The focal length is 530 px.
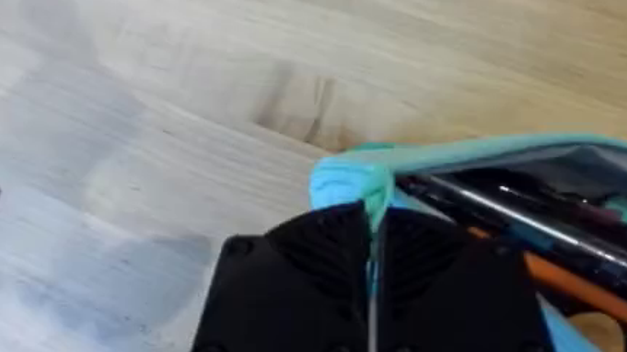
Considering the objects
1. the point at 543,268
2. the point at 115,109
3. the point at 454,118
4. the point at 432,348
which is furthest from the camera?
the point at 115,109

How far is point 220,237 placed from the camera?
328 mm

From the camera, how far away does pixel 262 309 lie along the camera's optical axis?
0.126 metres

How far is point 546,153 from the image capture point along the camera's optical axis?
0.717ft

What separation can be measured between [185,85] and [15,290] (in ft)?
0.529

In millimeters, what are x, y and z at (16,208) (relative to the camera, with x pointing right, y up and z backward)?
(-185, -20, -356)

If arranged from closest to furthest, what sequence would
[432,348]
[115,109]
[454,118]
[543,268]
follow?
[432,348]
[543,268]
[454,118]
[115,109]

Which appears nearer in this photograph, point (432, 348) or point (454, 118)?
point (432, 348)

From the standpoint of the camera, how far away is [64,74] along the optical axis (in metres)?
0.374

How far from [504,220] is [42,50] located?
32.3 centimetres

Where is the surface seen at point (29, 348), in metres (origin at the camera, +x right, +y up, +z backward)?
(-0.165, -0.101, -0.332)

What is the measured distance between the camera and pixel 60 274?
340 mm

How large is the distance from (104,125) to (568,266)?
29.2 cm

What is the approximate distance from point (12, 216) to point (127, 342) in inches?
4.43

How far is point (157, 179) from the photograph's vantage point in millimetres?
344

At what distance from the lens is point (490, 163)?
8.68 inches

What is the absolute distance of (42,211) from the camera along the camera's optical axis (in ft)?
1.155

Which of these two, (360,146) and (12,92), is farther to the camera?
(12,92)

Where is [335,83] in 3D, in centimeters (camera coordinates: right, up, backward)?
(1.4, 5.9, -34.0)

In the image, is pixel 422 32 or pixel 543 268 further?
pixel 422 32

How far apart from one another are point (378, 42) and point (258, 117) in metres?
0.091

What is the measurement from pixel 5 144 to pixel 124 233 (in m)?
0.106

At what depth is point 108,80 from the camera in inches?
14.46
